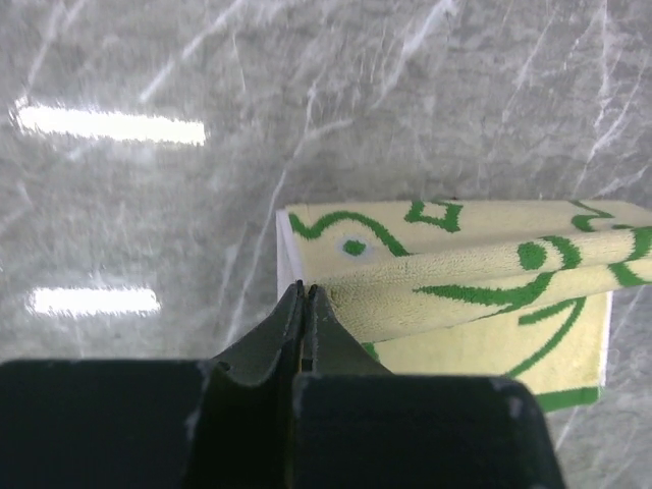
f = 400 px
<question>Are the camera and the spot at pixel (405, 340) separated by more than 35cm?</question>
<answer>No</answer>
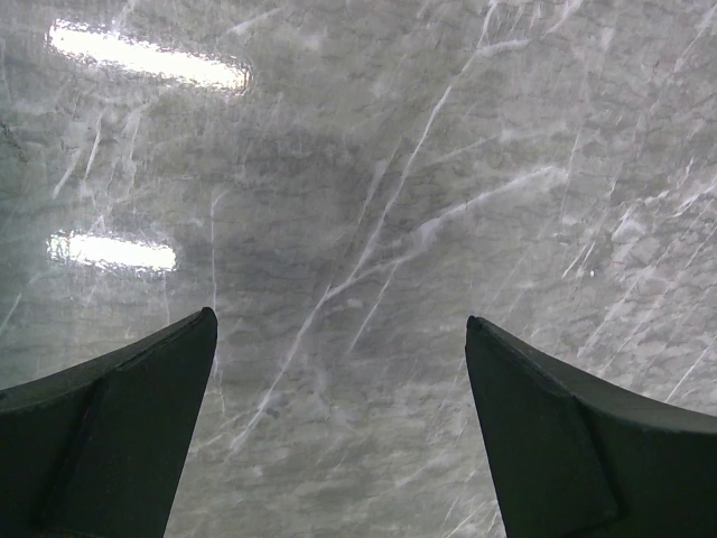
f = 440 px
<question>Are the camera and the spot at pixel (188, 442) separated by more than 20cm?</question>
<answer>No</answer>
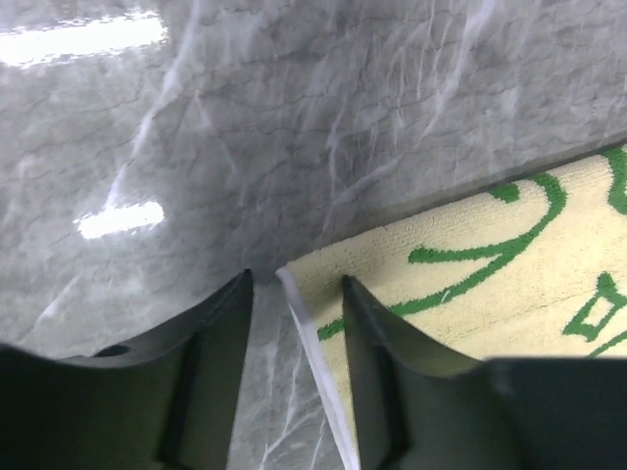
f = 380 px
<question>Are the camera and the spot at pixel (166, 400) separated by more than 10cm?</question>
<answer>No</answer>
